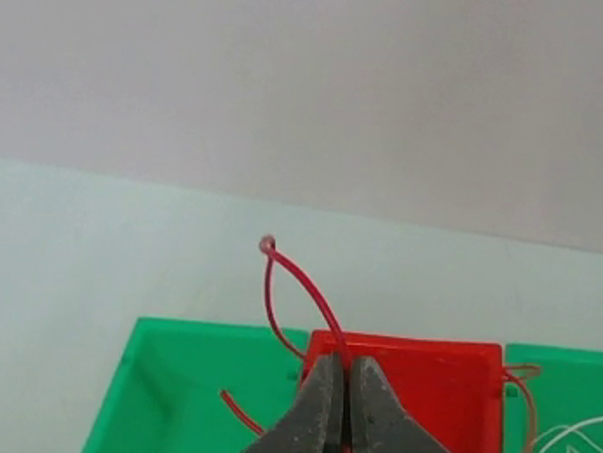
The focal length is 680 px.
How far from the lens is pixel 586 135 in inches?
18.10

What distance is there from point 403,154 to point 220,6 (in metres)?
0.17

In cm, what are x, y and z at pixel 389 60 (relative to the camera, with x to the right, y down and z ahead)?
(6.0, -11.5, 47.8)

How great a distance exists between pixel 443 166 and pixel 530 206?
7.6cm

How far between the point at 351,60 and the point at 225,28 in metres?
0.10

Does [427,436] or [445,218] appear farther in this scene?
[445,218]

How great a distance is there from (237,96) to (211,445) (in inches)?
10.64

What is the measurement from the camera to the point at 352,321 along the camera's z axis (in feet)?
1.74

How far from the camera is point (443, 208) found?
563 millimetres

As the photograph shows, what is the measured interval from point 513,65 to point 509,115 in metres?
0.04

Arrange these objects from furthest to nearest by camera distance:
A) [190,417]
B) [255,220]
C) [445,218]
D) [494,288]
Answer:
[255,220]
[445,218]
[494,288]
[190,417]

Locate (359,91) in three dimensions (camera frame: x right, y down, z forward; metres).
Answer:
(0.042, -0.099, 0.506)

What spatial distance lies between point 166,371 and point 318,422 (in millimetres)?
393

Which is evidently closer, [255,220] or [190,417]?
[190,417]

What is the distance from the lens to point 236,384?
481 mm

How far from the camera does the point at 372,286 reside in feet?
1.81

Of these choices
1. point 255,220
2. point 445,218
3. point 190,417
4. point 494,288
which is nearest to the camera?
point 190,417

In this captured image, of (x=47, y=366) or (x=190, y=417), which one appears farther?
(x=47, y=366)

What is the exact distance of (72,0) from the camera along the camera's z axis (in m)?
0.55

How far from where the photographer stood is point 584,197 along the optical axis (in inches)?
19.65

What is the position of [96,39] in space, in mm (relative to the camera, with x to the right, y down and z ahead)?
(-163, -148, 567)

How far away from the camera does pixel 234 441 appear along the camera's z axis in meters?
0.47

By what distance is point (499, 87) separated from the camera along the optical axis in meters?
0.46
